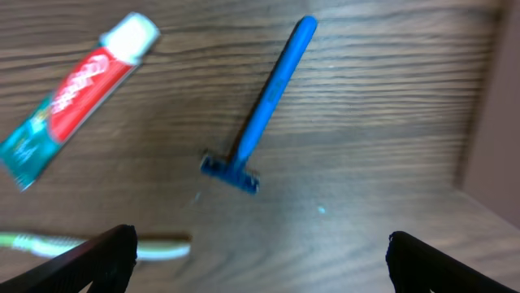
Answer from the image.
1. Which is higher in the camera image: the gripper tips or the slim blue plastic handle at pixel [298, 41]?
The slim blue plastic handle at pixel [298, 41].
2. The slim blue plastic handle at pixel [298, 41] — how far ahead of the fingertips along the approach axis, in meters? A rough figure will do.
0.09m.
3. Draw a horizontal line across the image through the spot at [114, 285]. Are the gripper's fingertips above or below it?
Above.
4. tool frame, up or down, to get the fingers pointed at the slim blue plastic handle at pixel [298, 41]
Up.
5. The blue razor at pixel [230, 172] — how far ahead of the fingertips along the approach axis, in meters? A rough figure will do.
0.08m.
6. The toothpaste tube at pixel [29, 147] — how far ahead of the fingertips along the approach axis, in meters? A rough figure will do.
0.08m.
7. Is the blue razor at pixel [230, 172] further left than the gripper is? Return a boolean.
True
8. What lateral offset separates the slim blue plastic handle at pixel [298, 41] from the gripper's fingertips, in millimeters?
22mm right.
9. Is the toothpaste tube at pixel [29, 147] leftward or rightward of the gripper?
Left.
